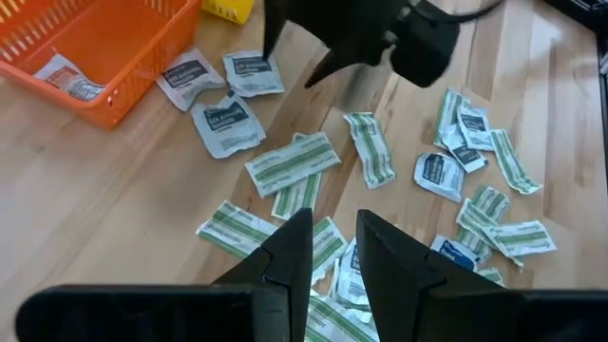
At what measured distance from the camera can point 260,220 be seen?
0.249 meters

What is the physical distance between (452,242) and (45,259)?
1.059 ft

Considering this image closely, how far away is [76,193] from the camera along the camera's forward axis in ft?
0.721

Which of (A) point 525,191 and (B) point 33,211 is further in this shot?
(A) point 525,191

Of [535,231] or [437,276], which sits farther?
[535,231]

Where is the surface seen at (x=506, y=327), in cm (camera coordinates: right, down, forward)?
(2.5, 1.9, 3.7)

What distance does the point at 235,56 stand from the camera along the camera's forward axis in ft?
0.995

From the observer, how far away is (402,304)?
6.7 cm

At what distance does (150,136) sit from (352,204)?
0.181m

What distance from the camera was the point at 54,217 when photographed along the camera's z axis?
0.210 m

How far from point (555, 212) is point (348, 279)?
0.272 m

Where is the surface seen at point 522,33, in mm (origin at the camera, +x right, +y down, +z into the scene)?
(336, -217, 473)

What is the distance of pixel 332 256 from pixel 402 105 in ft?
0.624

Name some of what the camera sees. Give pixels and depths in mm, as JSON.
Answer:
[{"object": "orange basket", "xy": [104, 47], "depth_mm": 265}]

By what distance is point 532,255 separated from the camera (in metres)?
0.312

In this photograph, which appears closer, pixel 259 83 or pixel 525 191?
pixel 259 83

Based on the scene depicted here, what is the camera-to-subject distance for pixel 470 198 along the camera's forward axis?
1.041 feet

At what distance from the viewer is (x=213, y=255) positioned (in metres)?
0.230
